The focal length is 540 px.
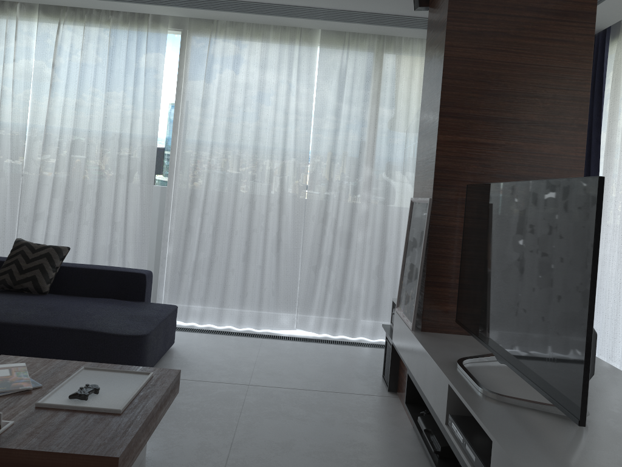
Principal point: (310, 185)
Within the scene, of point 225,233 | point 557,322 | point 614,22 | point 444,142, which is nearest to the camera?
point 557,322

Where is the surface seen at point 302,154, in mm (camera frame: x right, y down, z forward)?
(-74, -265, 4523)

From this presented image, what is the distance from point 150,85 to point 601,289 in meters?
3.87

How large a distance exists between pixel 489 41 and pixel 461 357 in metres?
1.62

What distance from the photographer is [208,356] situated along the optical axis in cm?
371

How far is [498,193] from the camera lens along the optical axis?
2280 millimetres

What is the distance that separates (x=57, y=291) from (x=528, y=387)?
322cm

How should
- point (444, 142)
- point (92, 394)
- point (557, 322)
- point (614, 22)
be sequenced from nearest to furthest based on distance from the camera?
point (557, 322)
point (92, 394)
point (444, 142)
point (614, 22)

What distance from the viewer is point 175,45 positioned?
15.3ft

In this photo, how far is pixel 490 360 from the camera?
2.37 metres

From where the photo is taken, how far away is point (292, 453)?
2.42 m

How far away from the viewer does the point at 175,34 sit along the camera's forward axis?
4.68 meters

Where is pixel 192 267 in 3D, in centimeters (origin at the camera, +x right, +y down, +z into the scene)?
(-100, 69, 450)

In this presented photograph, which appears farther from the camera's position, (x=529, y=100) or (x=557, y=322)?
(x=529, y=100)

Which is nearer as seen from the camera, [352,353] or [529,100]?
[529,100]

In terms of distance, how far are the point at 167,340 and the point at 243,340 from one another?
2.48ft

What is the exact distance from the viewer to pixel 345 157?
4505 millimetres

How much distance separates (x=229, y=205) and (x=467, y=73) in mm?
2387

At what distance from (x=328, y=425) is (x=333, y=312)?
5.79ft

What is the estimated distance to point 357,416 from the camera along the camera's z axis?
290cm

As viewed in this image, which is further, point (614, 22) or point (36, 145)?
point (36, 145)

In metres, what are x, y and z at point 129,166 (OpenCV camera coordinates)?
(-1.52, -0.16, 4.50)

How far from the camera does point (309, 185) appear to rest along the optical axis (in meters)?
4.50
